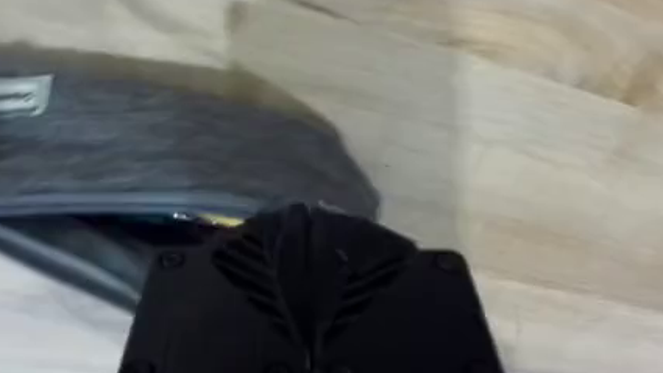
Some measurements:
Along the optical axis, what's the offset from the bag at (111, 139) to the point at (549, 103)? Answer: around 90 mm
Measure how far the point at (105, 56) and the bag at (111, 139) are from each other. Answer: around 71 mm
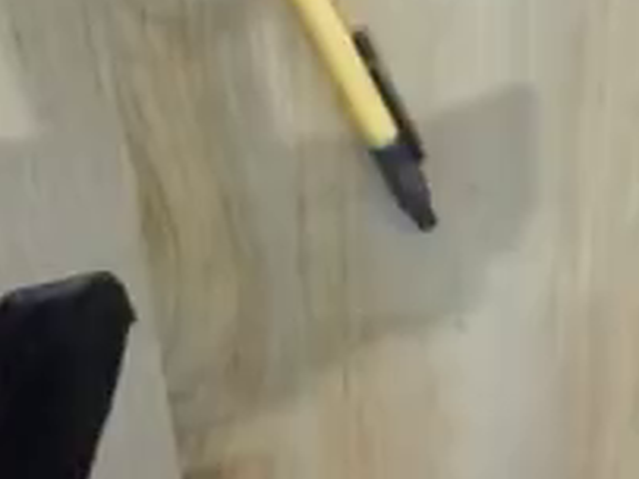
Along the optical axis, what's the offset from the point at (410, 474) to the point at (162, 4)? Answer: around -83 mm
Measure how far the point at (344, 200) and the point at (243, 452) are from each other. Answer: around 89 mm
